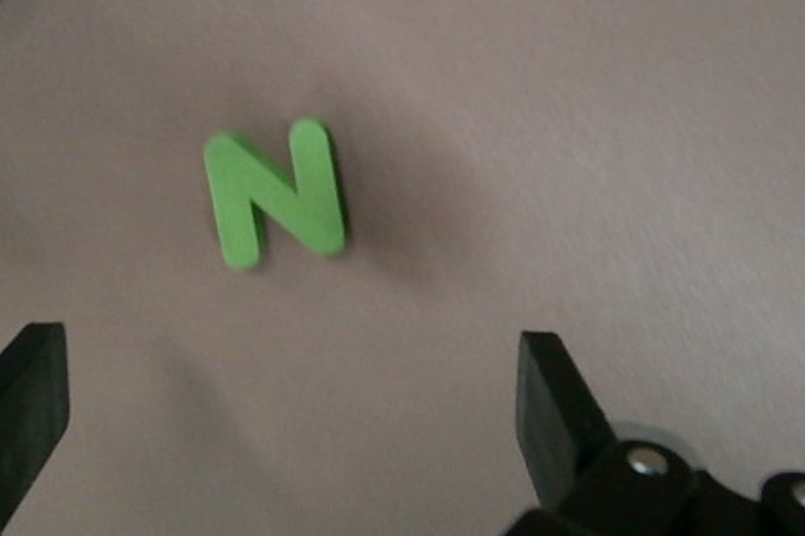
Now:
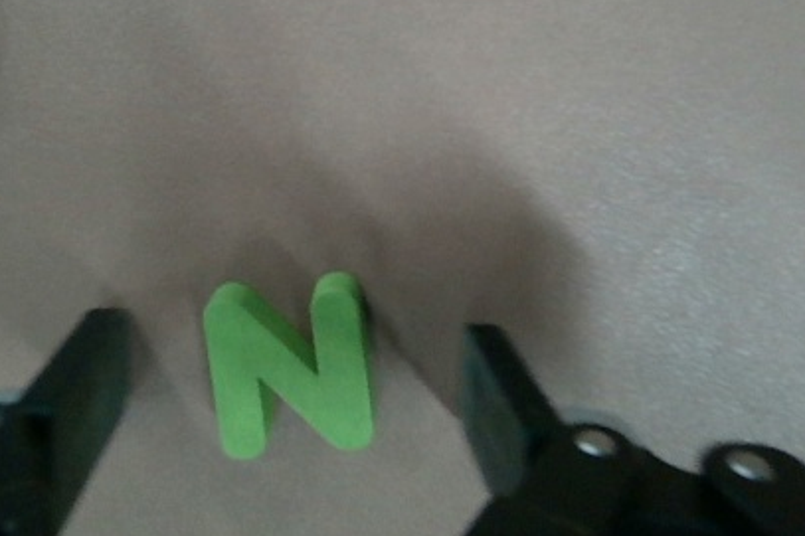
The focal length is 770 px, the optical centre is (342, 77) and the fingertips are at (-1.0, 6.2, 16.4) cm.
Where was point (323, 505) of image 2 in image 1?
[309, 308]
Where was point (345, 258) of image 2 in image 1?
[316, 105]
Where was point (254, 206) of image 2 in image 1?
[240, 68]
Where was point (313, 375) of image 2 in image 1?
[294, 195]
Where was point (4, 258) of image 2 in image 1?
[36, 124]
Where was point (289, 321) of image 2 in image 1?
[273, 153]
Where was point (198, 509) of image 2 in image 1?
[209, 318]
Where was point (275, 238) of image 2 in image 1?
[259, 94]
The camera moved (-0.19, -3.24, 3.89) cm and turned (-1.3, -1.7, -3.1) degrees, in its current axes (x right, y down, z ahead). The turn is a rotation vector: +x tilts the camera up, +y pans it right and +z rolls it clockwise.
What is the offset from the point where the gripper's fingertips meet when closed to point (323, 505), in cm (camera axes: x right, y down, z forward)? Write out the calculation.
Same point in image 1: (309, 308)
Lens distortion: small
Corrected for the turn = (309, 308) rotated by (1.3, 1.7, 3.1) degrees = (320, 287)
Parallax in y = 287 − 505 = -218 px
Pixels from centre = 287 − 77 = 210 px
Depth = (focal length × move down − pixels from centre × move ahead) / parallax = (770 × (-3.24) − 210 × 3.89) / (-218) = (-2494.8 − 816.9) / (-218) = -3311.7 / (-218) = 15.2 cm
Right of the camera = (x − centre x) × depth / focal length = (323 − 342) × 15.2 / 770 = -0.4 cm
Down from the camera = (y − centre y) × depth / focal length = (505 − 77) × 15.2 / 770 = 8.4 cm
From the fingertips = (right, down, depth) − fingertips = (-0.4, 8.4, 15.2) − (-1.0, 6.2, 16.4) = (0.6, 2.2, -1.2) cm
Between the fingers? no
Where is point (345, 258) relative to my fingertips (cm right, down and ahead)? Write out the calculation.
Same point in image 1: (316, 105)
Lens distortion: small
Corrected for the turn = (316, 105) rotated by (1.3, 1.7, 3.1) degrees = (338, 87)
Parallax in y = 87 − 258 = -171 px
Pixels from centre = 87 − 77 = 10 px
Depth = (focal length × move down − pixels from centre × move ahead) / parallax = (770 × (-3.24) − 10 × 3.89) / (-171) = (-2494.8 − 38.9) / (-171) = -2533.7 / (-171) = 14.8 cm
Right of the camera = (x − centre x) × depth / focal length = (345 − 342) × 14.8 / 770 = 0.1 cm
Down from the camera = (y − centre y) × depth / focal length = (258 − 77) × 14.8 / 770 = 3.5 cm
From the fingertips = (right, down, depth) − fingertips = (0.1, 3.5, 14.8) − (-1.0, 6.2, 16.4) = (1.1, -2.7, -1.6) cm
Between the fingers? no
